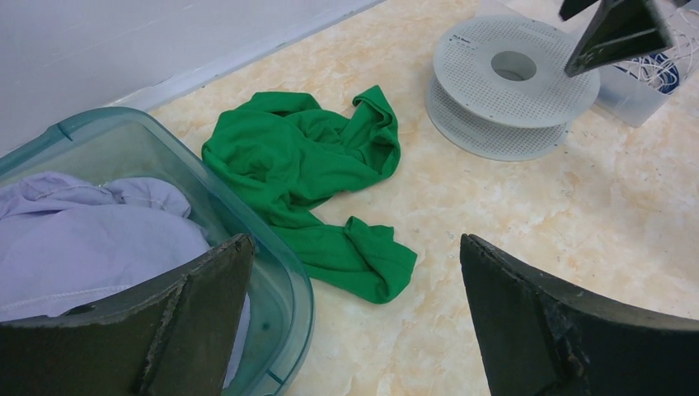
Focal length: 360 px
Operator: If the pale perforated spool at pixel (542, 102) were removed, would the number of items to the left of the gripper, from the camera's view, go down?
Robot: no
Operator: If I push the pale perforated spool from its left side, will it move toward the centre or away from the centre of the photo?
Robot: away from the centre
